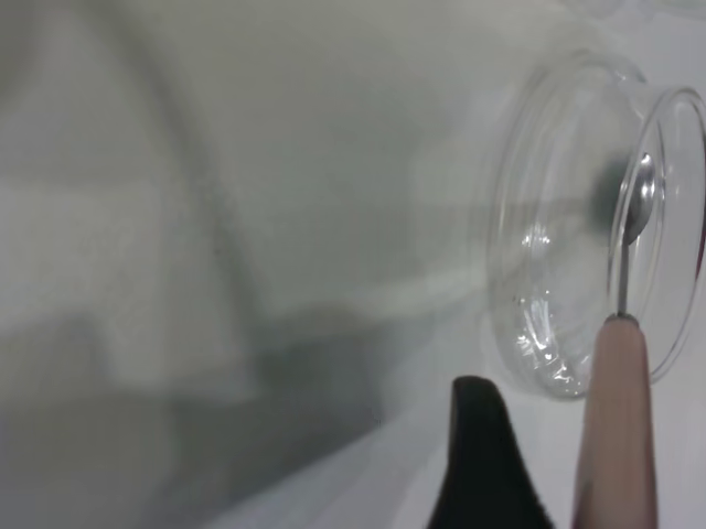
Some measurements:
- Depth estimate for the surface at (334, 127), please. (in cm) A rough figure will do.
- 12 cm
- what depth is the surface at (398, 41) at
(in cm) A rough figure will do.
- 12 cm
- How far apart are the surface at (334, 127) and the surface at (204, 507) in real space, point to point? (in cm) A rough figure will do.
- 7 cm
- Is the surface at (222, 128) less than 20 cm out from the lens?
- yes
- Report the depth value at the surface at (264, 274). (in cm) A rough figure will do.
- 11 cm
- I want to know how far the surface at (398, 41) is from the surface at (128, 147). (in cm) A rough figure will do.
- 6 cm
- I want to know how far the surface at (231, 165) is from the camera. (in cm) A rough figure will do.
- 10 cm
